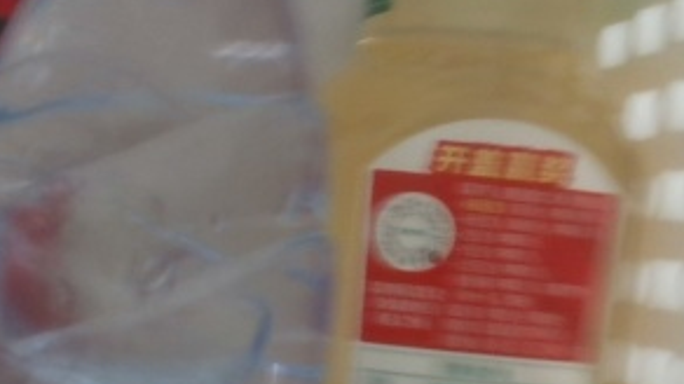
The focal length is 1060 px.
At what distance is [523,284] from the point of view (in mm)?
168

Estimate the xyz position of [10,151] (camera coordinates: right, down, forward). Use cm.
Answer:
(-4.6, -0.6, 14.7)

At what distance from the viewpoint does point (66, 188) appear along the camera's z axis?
0.475ft

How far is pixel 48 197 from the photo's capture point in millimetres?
144

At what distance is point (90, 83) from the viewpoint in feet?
0.49

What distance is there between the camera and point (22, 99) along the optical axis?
0.492 ft

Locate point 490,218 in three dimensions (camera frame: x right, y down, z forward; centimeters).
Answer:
(2.3, 0.4, 16.9)

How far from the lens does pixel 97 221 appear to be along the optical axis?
143 millimetres

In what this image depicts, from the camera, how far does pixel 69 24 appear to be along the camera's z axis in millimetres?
155

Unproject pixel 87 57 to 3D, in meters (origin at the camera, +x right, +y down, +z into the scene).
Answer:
(-0.037, -0.020, 0.153)

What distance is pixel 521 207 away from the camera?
0.17 metres

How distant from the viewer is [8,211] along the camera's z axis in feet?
0.47

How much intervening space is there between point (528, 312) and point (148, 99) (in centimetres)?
6.7
